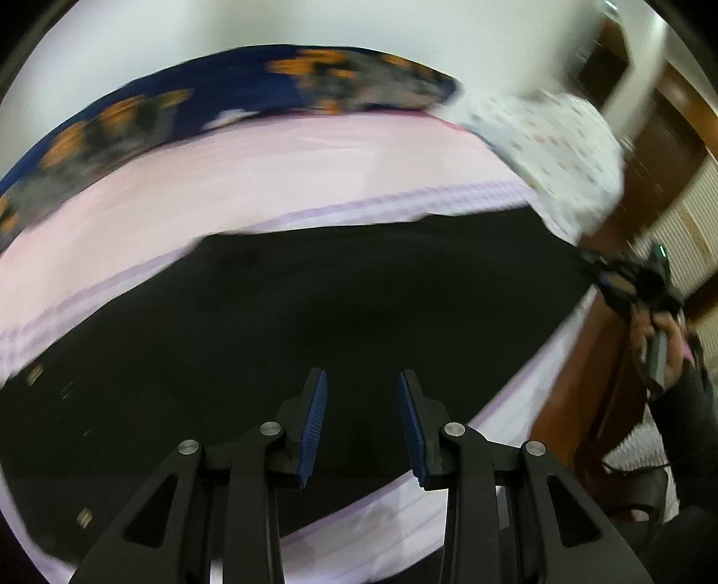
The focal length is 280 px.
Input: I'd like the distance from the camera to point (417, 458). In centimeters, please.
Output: 7.5
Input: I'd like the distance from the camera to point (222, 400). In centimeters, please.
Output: 16.6
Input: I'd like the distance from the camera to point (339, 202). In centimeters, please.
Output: 30.2
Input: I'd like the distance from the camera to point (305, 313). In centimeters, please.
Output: 21.4
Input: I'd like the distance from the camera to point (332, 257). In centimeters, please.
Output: 24.7
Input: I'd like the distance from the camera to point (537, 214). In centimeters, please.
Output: 42.5
